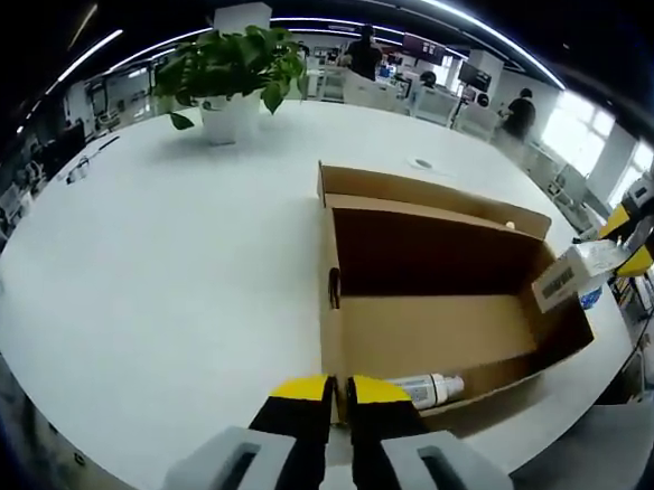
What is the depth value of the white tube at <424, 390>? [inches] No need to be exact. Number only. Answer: 6
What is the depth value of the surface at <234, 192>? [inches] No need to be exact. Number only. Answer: 14
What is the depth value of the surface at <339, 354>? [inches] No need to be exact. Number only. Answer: 4
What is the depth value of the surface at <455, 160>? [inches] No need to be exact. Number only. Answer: 24
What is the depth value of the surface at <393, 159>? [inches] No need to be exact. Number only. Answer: 20
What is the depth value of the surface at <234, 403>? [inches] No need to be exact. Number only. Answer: 6
